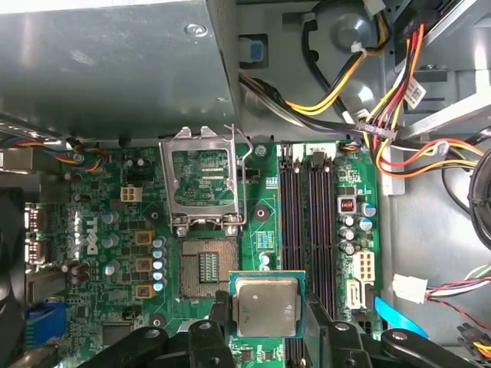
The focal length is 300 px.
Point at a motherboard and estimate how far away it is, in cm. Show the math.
Position in the image: (139, 272)
Endpoints: (35, 264), (377, 230)
Apparent size = sqrt((377 - 35)^2 + (264 - 230)^2) = 344 px
Actual size: about 24.1 cm
Distance = focal length * actual size / apparent size = 300 * 24.1 / 344 = 21.0 cm
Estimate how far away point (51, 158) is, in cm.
20.9
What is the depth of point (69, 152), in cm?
21.9
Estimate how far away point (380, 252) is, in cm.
21.6
